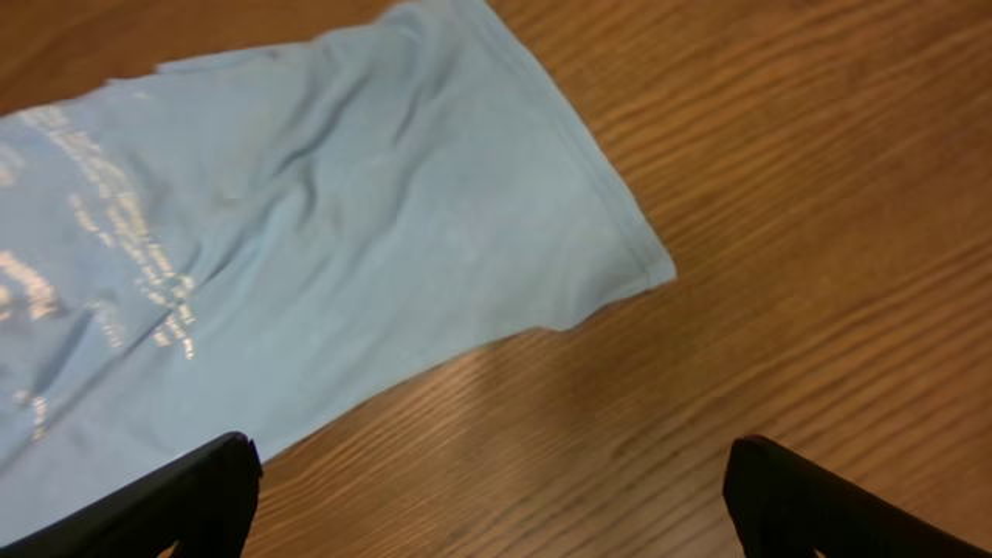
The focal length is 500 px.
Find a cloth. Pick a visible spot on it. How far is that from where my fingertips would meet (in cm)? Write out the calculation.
Where the fingertips would meet: pixel (490, 461), depth ~ 9.5 cm
Cloth: pixel (307, 211), depth ~ 29.6 cm
Forward = object depth - fingertip depth = 29.6 - 9.5 = 20.1 cm
Right of the fingertips ~ -10.8 cm
Down from the fingertips ~ -7.3 cm
Distance = sqrt(forward**2 + right**2 + down**2) = sqrt(20.1**2 + (-10.8)**2 + (-7.3)**2) = 24.0 cm
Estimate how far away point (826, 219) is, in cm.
27.4
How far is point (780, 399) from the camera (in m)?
0.272
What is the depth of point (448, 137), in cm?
29.1
